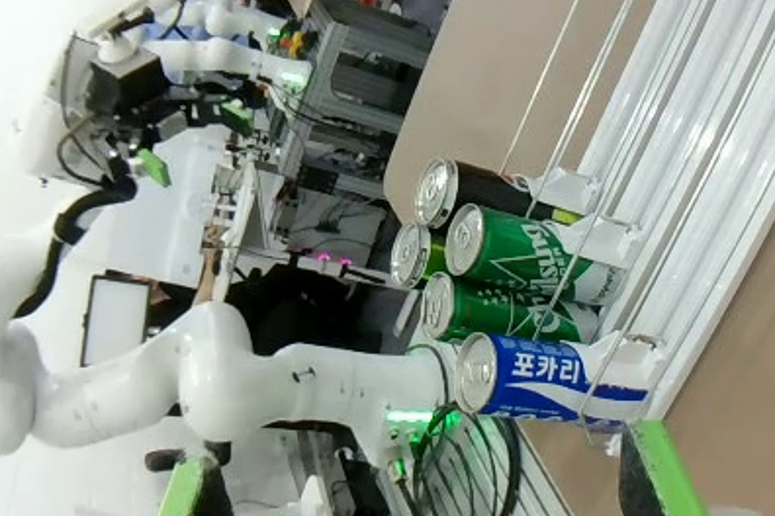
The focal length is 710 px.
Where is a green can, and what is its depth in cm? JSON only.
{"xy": [515, 253], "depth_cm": 49.1}
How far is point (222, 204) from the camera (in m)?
2.67
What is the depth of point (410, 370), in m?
1.07
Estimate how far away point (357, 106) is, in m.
2.58
